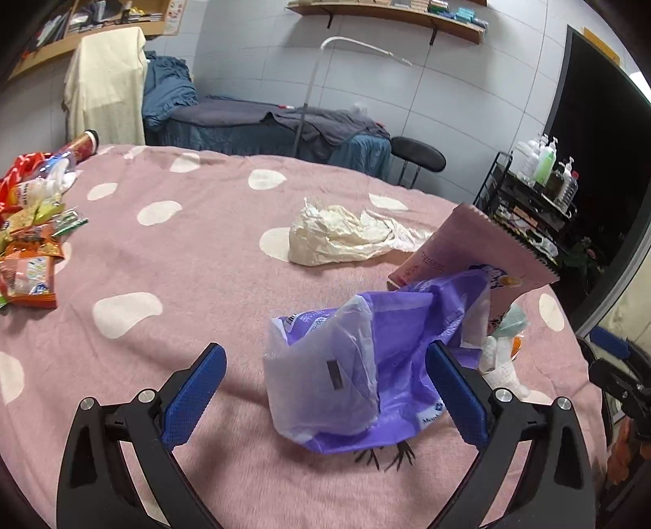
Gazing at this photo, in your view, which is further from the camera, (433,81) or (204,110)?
(204,110)

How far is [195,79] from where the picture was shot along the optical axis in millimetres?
1779

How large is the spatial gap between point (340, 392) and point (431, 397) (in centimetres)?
5.9

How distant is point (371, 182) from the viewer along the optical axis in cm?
44.2

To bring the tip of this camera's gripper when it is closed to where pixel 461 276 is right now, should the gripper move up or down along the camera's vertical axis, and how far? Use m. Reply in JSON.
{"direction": "up", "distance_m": 0.033}

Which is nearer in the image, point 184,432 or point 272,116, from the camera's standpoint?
point 184,432

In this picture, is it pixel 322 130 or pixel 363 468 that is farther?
pixel 322 130

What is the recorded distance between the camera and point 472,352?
16.1cm

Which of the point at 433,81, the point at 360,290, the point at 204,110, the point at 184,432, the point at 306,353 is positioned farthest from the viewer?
the point at 204,110

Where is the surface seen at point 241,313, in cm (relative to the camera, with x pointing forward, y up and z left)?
(18.9, -3.2, 6.8)

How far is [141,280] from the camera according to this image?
0.644ft

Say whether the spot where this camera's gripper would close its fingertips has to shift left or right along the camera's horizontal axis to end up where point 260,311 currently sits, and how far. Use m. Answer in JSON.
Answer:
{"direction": "left", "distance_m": 0.053}

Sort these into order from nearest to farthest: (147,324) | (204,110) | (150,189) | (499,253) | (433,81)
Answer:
(499,253) < (147,324) < (150,189) < (433,81) < (204,110)

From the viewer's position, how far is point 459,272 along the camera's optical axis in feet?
0.469

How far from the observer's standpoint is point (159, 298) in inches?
7.36

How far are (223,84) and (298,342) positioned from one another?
8.290 ft

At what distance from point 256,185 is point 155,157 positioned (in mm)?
297

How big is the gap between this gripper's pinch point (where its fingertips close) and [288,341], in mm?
35

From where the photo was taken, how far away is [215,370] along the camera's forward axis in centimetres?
9.7

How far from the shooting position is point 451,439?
12.5 centimetres

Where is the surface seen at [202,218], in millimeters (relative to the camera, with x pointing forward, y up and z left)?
(290, 71, 161)

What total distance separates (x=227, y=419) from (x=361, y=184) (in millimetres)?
402

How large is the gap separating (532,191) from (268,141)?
103.9 cm

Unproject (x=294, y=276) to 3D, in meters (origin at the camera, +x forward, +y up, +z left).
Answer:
(0.232, -0.003, 0.030)

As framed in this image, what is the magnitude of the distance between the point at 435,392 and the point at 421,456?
5.0 centimetres

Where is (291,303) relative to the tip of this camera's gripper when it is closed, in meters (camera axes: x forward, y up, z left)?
(0.076, 0.009, 0.029)

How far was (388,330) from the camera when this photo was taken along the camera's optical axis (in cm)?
11.1
